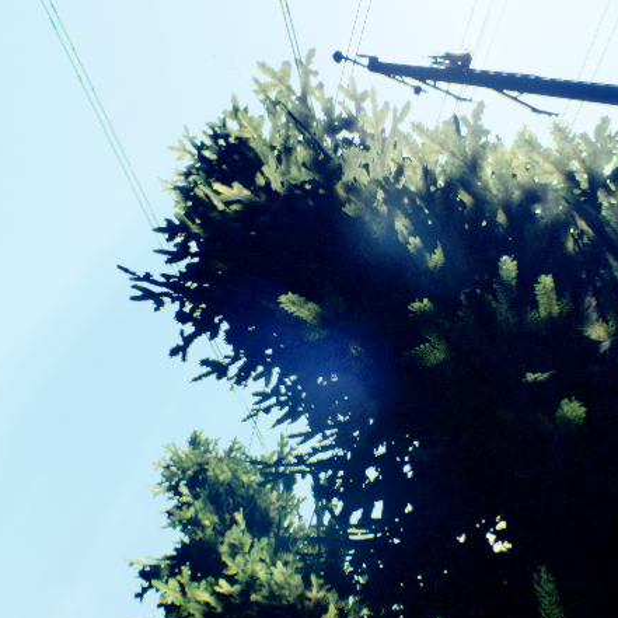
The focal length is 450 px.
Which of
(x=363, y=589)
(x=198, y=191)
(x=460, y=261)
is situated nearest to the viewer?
(x=363, y=589)

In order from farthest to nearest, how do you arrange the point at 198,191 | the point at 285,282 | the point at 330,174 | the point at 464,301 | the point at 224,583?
the point at 224,583
the point at 198,191
the point at 285,282
the point at 330,174
the point at 464,301

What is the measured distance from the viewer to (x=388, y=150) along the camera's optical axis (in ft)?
12.2

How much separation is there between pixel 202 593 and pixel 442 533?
4834mm

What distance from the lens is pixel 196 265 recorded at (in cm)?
442

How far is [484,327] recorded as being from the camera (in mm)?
3097

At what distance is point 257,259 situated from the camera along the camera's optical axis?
14.2 feet

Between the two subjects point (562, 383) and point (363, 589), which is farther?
point (363, 589)

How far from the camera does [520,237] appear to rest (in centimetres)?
312

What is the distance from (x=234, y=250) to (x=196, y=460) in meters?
6.12

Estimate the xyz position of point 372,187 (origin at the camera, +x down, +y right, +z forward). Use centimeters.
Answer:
(-91, 47, 326)

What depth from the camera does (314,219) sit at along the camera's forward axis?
4.35 m

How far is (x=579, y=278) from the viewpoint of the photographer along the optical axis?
3.19 metres

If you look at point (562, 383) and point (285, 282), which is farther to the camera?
point (285, 282)

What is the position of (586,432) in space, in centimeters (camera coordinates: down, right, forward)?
(67, 150, 230)

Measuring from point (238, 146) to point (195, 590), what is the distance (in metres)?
5.68

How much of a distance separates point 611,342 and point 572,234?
1413 mm

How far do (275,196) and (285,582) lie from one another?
514cm

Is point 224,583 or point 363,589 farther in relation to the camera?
point 224,583

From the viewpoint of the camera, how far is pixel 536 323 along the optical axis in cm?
216

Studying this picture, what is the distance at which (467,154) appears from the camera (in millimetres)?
3346

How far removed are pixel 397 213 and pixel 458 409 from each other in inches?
69.6

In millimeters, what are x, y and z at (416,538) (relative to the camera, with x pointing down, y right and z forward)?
(1249, 591, 2447)
